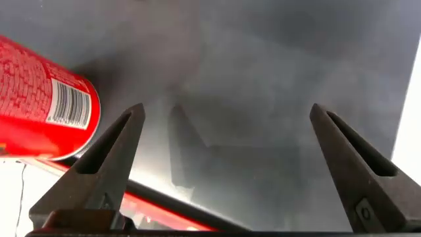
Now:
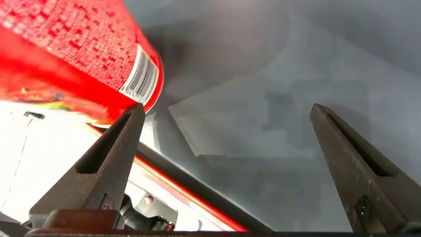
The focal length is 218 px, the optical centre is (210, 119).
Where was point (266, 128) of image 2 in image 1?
[185, 124]
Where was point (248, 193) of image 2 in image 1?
[178, 182]
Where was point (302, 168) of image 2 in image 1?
[221, 151]
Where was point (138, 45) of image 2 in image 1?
[52, 80]
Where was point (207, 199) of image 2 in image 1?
[145, 195]
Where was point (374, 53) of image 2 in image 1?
[265, 42]
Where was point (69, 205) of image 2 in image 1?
on the gripper
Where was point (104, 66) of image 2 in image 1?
[15, 104]
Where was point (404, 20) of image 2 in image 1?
[285, 9]
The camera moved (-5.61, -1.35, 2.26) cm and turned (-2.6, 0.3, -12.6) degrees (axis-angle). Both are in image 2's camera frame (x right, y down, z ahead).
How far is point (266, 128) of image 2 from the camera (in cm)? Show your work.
Same point in image 1: (185, 124)
Lens distortion: small
With the camera's turn undone = (185, 124) rotated by (2.6, -0.3, 12.6) degrees = (184, 108)
Disparity in x = 184 - 266 = -82 px
Pixels from centre = 184 - 210 = -26 px
Depth = (focal length * move right - pixels from centre * move ahead) / disparity = (218 * (-5.61) - (-26) * 2.26) / (-82) = (-1222.98 - (-58.76)) / (-82) = -1164.22 / (-82) = 14.2 cm
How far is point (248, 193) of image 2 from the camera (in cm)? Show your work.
Same point in image 1: (178, 182)
Lens distortion: small
With the camera's turn undone = (178, 182) rotated by (2.6, -0.3, 12.6) degrees = (165, 163)
Disparity in x = 165 - 248 = -83 px
Pixels from centre = 165 - 210 = -45 px
Depth = (focal length * move right - pixels from centre * move ahead) / disparity = (218 * (-5.61) - (-45) * 2.26) / (-83) = (-1222.98 - (-101.7)) / (-83) = -1121.28 / (-83) = 13.5 cm
